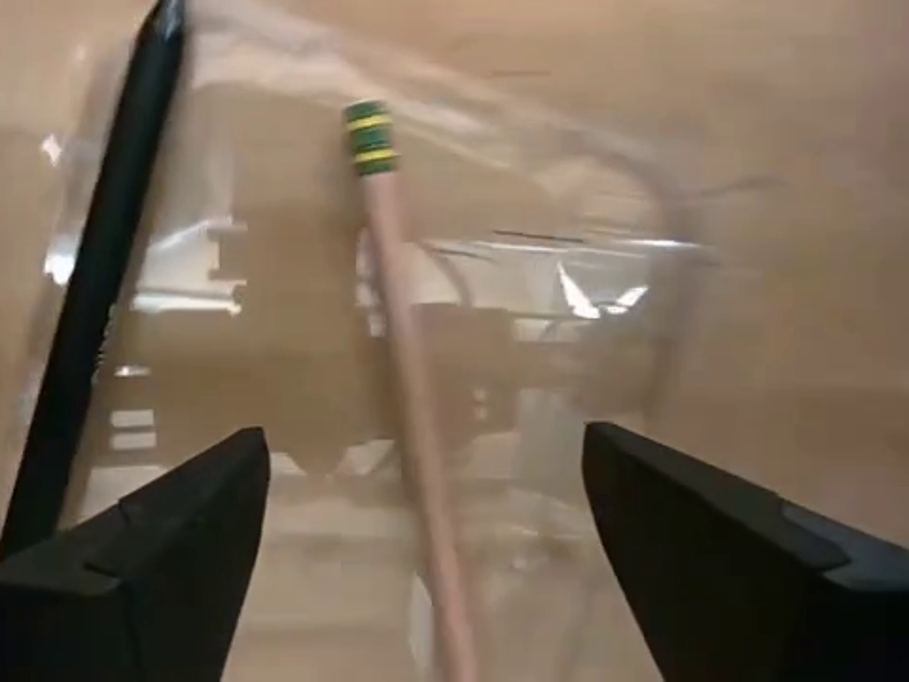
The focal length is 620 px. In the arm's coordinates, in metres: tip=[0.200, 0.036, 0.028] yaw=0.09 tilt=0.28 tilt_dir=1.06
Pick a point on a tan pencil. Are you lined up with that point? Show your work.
Tan pencil: at (419, 419)
Going straight down, the gripper lands at: (390, 404)
Gap right in the image: about 0.007 m
Gap up in the image: about -0.004 m
Image right, in the arm's axes = (cos(yaw), sin(yaw)) = (cos(0.09), sin(0.09)) = (0.996, 0.090)
Image up, in the arm's axes = (-sin(yaw), cos(yaw)) = (-0.090, 0.996)
Move = gap right * image right + gap up * image up = 0.007 * (0.996, 0.090) + (-0.004) * (-0.090, 0.996) = (0.007, -0.003) m
Goal = tip + move = (0.200, 0.036) + (0.007, -0.003) = (0.207, 0.033) m
Length of the move = sqrt(0.007^2 + (-0.003)^2) = 0.008 m
Lined up (within 0.02 m)? 0.008 < 0.02, so yes
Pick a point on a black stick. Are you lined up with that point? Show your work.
Black stick: at (97, 304)
Going straight down, the gripper lands at: (390, 404)
Gap right in the image: about -0.066 m
Gap up in the image: about 0.026 m
Image right, in the arm's axes = (cos(yaw), sin(yaw)) = (cos(0.09), sin(0.09)) = (0.996, 0.090)
Image up, in the arm's axes = (-sin(yaw), cos(yaw)) = (-0.090, 0.996)
Move = gap right * image right + gap up * image up = -0.066 * (0.996, 0.090) + 0.026 * (-0.090, 0.996) = (-0.068, 0.020) m
Goal = tip + move = (0.200, 0.036) + (-0.068, 0.020) = (0.132, 0.056) m
Length of the move = sqrt((-0.068)^2 + 0.020^2) = 0.071 m
Lined up (within 0.02 m)? 0.071 >= 0.02, so no
